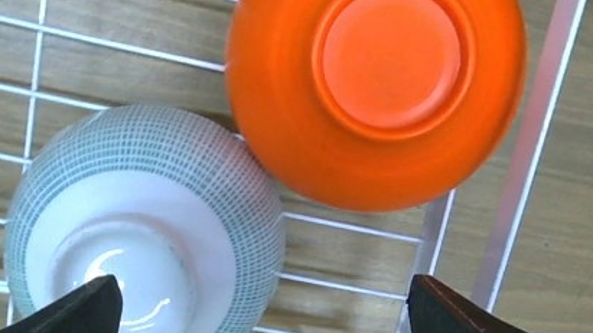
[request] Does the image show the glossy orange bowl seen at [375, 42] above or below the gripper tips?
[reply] above
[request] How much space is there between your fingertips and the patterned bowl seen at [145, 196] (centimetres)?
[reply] roughly 6.0 centimetres
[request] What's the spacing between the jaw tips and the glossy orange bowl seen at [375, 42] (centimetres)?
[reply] roughly 8.0 centimetres
